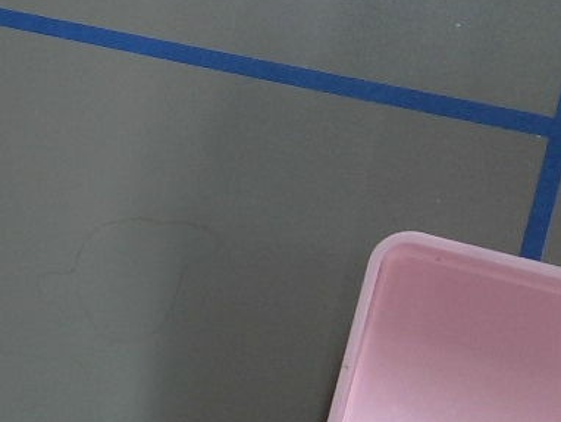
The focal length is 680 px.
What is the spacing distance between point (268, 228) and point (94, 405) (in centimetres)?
13.8

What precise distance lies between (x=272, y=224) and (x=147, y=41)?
0.401ft

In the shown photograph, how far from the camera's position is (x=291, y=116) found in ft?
1.18

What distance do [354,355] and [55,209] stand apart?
20.2 centimetres

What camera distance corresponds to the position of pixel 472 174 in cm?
35.1

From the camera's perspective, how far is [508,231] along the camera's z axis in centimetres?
34.9

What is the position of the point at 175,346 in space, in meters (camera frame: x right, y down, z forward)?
(-0.057, 0.073, 0.366)

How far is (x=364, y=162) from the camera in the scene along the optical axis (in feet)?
1.17

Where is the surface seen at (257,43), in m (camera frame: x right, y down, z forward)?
(-0.012, -0.090, 0.363)

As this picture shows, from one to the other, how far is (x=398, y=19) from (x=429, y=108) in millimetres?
48

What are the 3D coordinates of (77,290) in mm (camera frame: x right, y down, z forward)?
(-114, 45, 372)

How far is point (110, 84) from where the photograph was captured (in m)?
0.37

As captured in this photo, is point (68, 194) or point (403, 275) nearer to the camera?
point (403, 275)

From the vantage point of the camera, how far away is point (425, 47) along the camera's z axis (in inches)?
13.95

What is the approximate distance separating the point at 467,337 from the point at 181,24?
221 millimetres

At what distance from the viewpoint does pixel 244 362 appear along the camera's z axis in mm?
362

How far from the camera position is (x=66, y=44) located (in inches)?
14.74

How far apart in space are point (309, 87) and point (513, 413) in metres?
0.19

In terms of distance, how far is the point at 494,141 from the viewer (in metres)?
0.35
